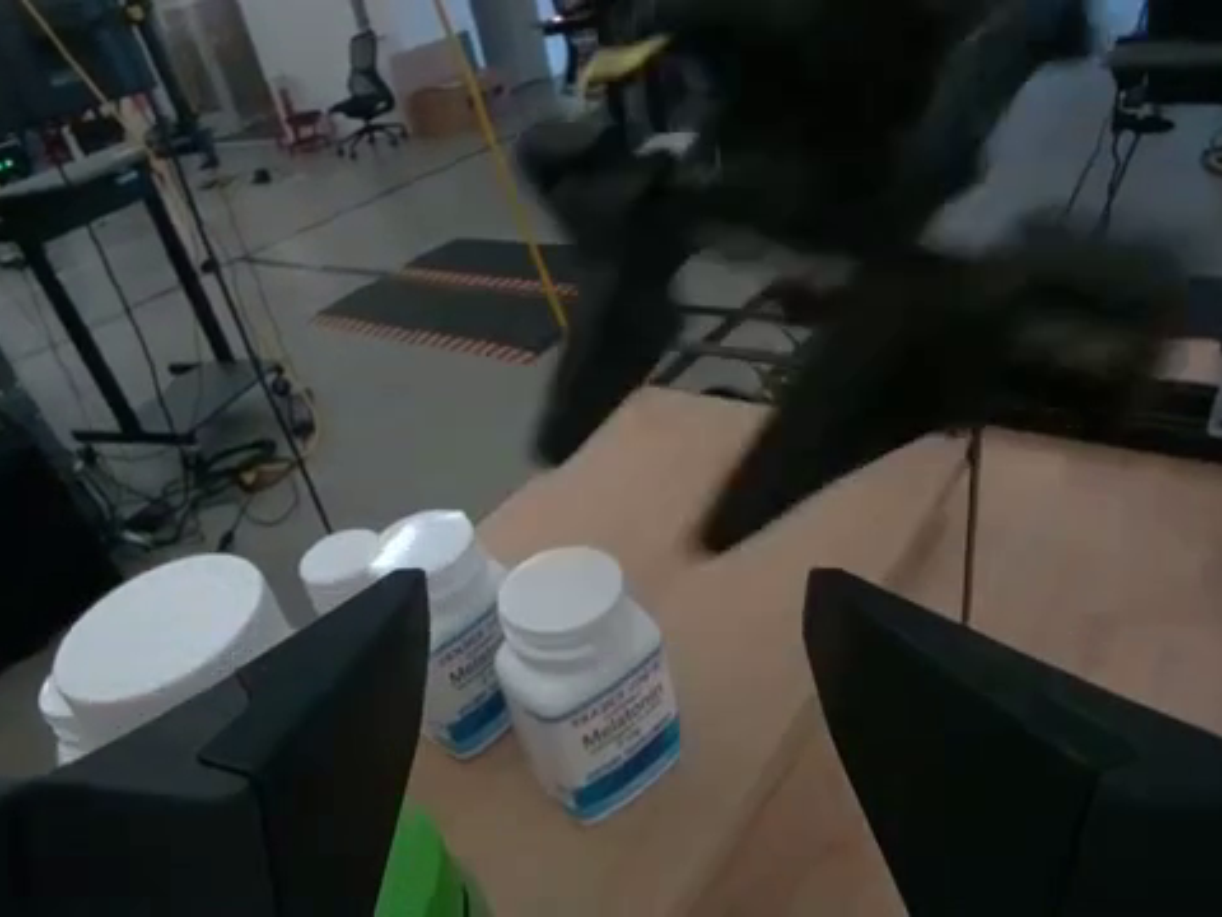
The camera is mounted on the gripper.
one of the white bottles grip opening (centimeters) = 5.2
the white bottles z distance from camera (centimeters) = 24.7
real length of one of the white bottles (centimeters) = 9.1
